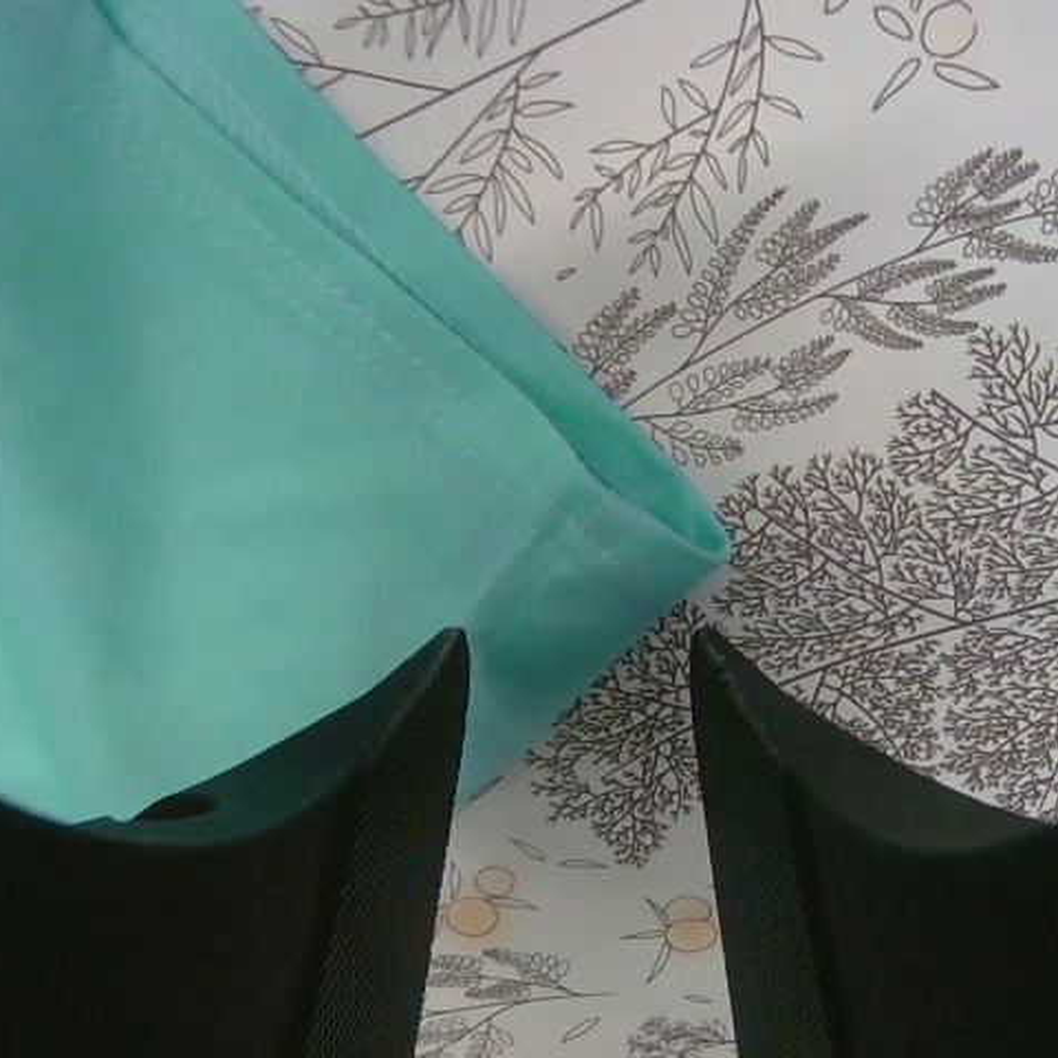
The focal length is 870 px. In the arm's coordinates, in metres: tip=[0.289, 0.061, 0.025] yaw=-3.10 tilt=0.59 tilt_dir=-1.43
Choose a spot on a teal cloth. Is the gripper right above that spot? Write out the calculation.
Teal cloth: at (223, 430)
Where the gripper would land: (579, 634)
Error right in the image ≈ -0.065 m
Error up in the image ≈ 0.036 m
Image right, in the arm's axes = (cos(yaw), sin(yaw)) = (cos(-3.10), sin(-3.10)) = (-0.999, -0.042)
Image up, in the arm's axes = (-sin(yaw), cos(yaw)) = (0.042, -0.999)
Move = error right × image right + error up × image up = -0.065 × (-0.999, -0.042) + 0.036 × (0.042, -0.999) = (0.066, -0.033) m
New position = tip + move = (0.289, 0.061) + (0.066, -0.033) = (0.355, 0.028) m
Distance to move = √(0.066² + (-0.033)²) = 0.074 m
Lined up (within 0.02 m)? 0.074 ≥ 0.02, so no
